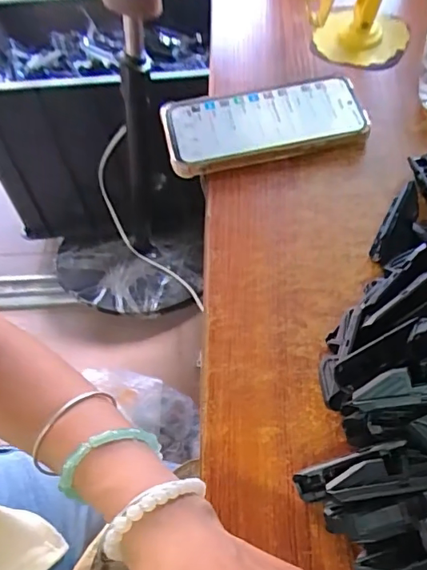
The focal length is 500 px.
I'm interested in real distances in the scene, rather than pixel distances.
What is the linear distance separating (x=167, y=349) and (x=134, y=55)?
50.1 cm

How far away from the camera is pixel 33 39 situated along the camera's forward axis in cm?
127.6

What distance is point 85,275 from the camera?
1128mm

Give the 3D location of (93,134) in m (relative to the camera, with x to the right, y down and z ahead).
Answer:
(-0.198, -0.246, 1.030)

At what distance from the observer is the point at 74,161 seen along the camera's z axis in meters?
1.09

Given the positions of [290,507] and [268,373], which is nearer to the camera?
[290,507]

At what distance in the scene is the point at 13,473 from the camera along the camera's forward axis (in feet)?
1.42

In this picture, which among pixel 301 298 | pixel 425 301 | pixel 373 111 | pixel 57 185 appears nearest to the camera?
pixel 425 301

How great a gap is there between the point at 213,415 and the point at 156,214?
835mm

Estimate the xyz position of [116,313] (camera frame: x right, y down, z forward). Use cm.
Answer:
(-18.6, 6.8, 105.3)

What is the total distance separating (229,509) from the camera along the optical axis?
279 millimetres

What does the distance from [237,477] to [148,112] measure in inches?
29.69

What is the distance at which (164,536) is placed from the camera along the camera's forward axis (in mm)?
220

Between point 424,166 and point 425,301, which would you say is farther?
point 424,166

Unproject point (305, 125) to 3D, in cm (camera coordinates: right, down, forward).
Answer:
(8.0, -12.6, 45.3)

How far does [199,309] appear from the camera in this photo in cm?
104.6

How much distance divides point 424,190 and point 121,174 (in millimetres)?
762

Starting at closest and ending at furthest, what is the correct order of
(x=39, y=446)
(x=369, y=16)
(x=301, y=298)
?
(x=39, y=446)
(x=301, y=298)
(x=369, y=16)

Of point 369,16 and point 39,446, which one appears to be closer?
point 39,446

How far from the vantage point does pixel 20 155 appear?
42.65 inches

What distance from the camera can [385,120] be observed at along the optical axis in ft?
1.56

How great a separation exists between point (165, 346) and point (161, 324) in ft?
0.16

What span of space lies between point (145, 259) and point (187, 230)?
11.0 cm
